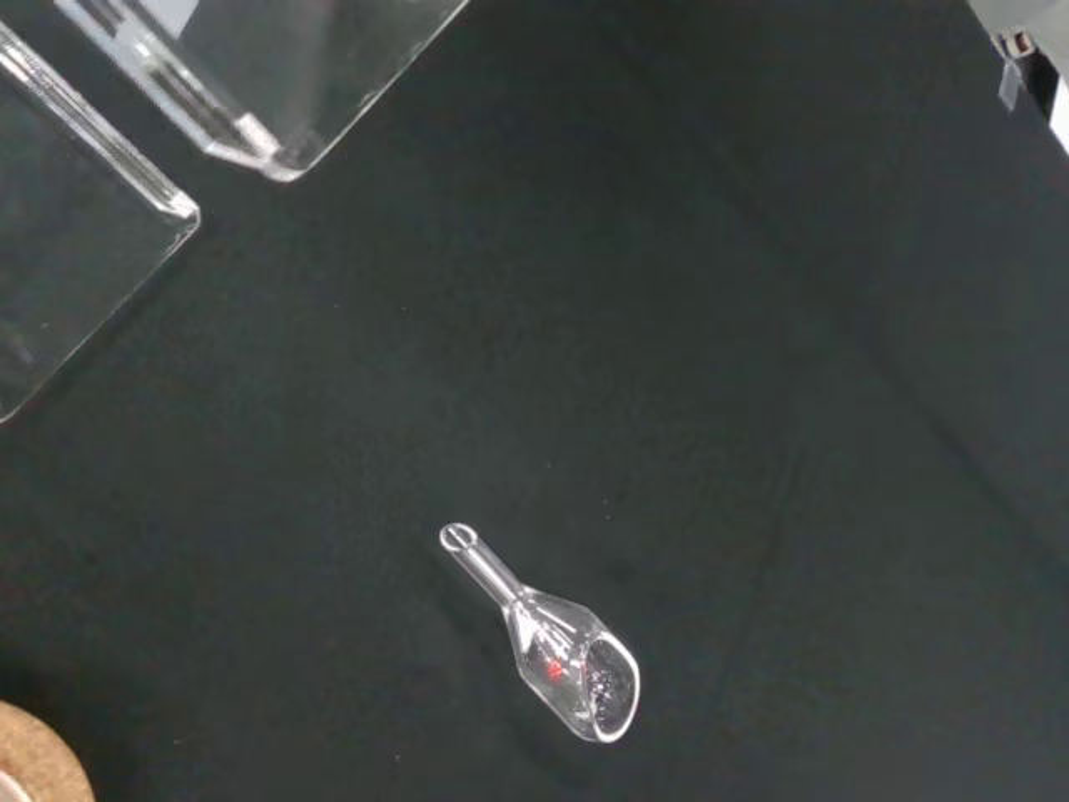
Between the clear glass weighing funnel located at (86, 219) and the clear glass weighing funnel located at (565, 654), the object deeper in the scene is the clear glass weighing funnel located at (565, 654).
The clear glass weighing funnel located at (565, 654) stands 0.9 inches high.
